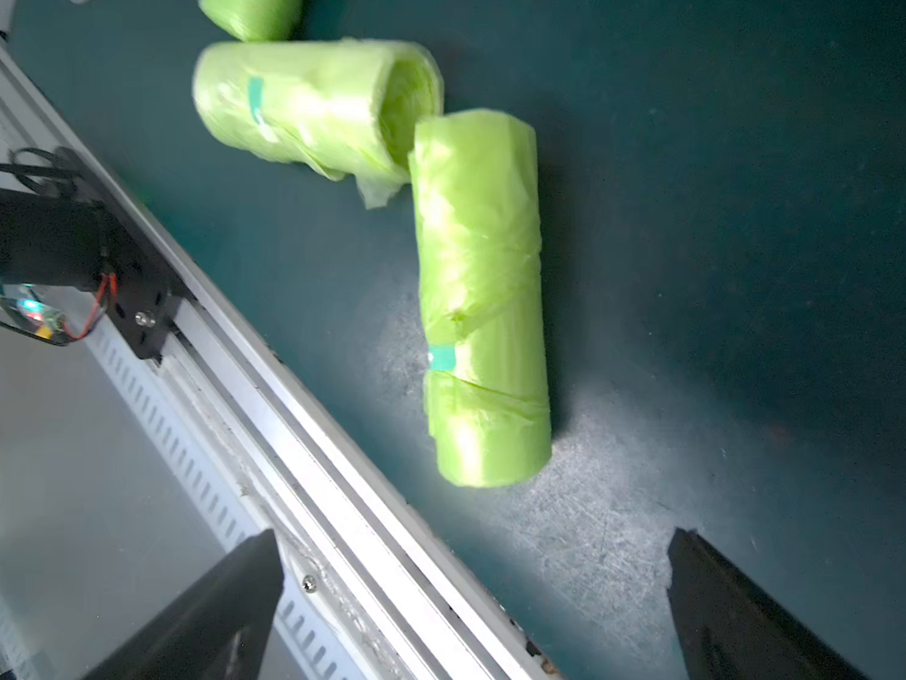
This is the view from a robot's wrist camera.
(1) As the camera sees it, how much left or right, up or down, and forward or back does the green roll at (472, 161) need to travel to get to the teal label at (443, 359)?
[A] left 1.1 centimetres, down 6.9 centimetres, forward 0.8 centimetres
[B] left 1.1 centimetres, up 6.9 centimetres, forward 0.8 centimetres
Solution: [A]
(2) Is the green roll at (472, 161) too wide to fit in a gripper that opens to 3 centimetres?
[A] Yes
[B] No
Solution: [A]
